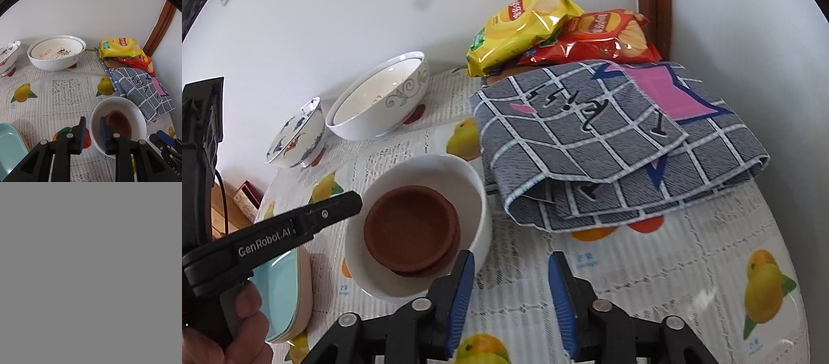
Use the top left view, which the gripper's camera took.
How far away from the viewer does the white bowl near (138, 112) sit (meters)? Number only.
0.166
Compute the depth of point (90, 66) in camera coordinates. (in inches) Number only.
11.9
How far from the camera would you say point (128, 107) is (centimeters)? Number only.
17.6
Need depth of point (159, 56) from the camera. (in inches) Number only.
15.3
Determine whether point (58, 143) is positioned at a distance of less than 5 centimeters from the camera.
no
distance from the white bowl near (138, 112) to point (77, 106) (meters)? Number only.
0.145
